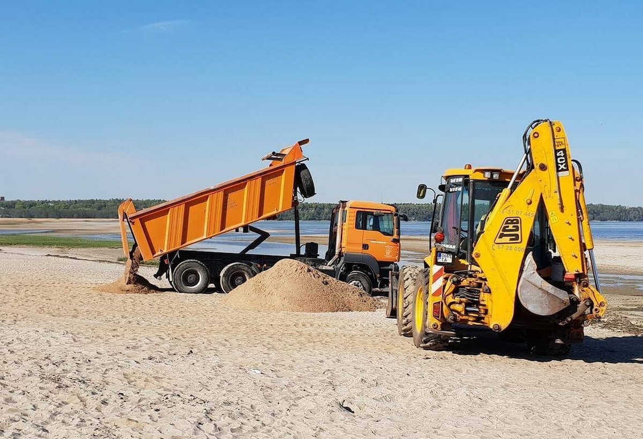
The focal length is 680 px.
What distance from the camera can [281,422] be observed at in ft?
22.0

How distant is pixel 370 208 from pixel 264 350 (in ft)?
29.9

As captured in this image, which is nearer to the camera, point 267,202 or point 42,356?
point 42,356

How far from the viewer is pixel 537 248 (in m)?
10.1

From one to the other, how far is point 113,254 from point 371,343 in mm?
28649

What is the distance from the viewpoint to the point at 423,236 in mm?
63531

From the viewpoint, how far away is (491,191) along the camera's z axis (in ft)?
34.1

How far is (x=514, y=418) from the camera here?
23.9 feet

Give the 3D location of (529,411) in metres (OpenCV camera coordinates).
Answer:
(2.32, 2.14, 7.57)

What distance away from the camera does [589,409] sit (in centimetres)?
774

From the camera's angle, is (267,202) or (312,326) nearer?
(312,326)

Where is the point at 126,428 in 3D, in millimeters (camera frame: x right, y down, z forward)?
(-1747, 1874, 6078)

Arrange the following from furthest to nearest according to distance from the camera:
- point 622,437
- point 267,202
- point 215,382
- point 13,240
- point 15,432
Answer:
point 13,240 > point 267,202 > point 215,382 > point 622,437 > point 15,432

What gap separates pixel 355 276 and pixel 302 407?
38.5 feet

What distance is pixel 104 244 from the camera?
4753cm

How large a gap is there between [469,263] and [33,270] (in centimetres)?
1905

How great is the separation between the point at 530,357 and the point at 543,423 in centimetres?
401

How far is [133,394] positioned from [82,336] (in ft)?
12.8

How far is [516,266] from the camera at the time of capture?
952 cm

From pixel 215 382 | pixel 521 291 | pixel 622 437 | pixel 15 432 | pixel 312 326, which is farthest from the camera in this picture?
pixel 312 326

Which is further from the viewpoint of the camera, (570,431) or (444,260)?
(444,260)

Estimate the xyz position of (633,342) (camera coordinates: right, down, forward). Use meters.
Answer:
(5.93, 2.33, 12.88)

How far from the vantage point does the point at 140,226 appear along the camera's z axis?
18859 millimetres
